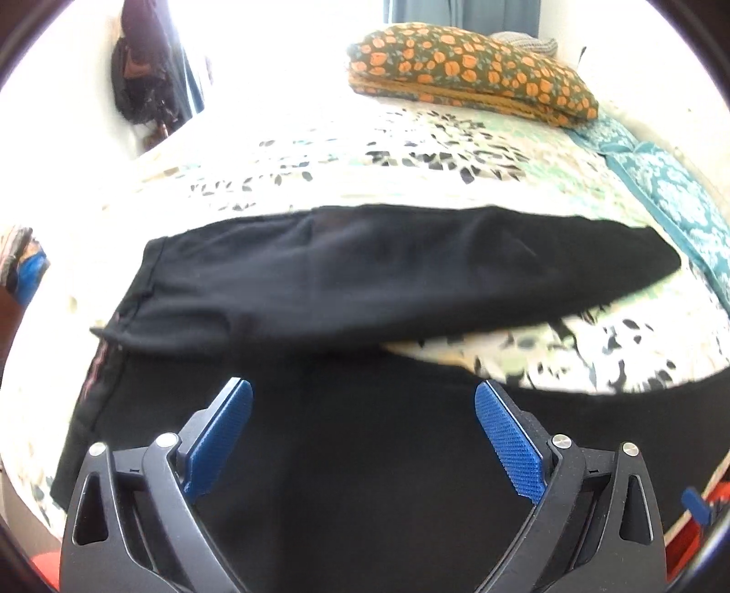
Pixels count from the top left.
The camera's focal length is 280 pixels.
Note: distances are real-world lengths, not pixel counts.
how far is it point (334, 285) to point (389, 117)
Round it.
Estimated: 60 cm.
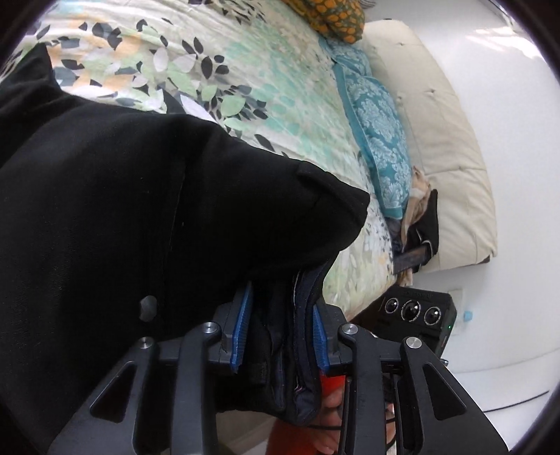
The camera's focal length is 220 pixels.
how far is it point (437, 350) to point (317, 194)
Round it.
Estimated: 17 cm.
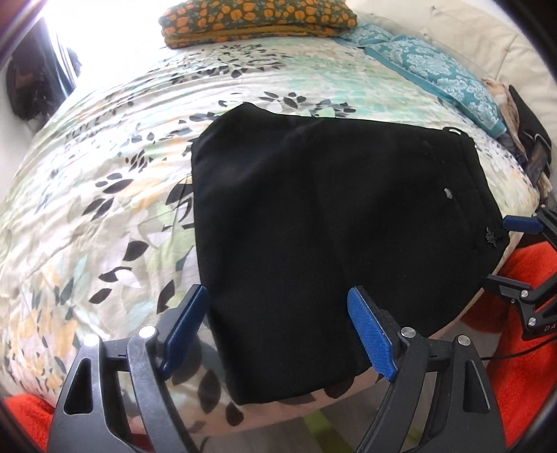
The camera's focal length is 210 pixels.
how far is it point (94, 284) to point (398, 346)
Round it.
Estimated: 24 cm.
